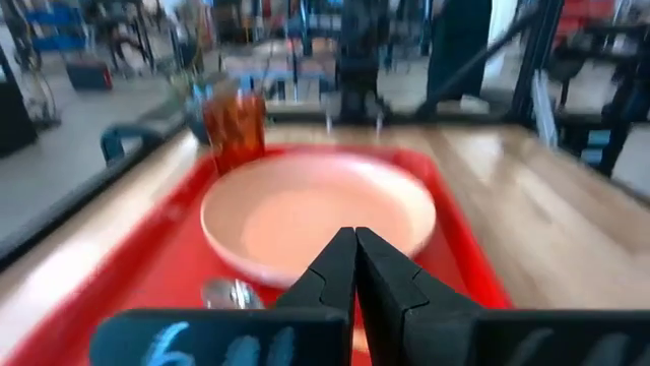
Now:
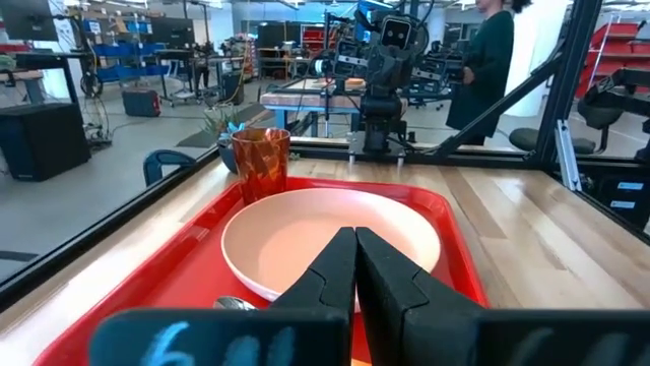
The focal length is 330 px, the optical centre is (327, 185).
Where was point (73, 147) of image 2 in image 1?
[15, 127]
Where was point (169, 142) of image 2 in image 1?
[126, 117]
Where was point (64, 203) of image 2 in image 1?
[14, 190]
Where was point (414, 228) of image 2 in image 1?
[407, 193]
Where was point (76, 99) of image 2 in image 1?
[11, 72]
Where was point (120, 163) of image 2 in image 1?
[74, 143]
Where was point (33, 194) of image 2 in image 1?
out of view
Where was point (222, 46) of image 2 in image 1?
[175, 10]
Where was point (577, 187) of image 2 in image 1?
[553, 139]
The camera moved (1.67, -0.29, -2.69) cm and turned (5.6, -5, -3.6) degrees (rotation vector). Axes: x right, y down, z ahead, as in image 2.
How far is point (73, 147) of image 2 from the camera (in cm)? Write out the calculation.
Same point in image 1: (15, 127)
Lens distortion: small
Without the rotation = (15, 127) rotated by (-5.6, 5, 3.6) degrees = (72, 146)
Shift in x = 72 - 73 = -1 px, too small to triangulate
Estimated depth: about 299.1 cm
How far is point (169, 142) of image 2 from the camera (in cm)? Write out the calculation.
Same point in image 1: (126, 117)
Lens distortion: small
Without the rotation = (126, 117) rotated by (-5.6, 5, 3.6) degrees = (170, 142)
Shift in x = 170 - 169 = 1 px, too small to triangulate
Estimated depth: about 378.3 cm
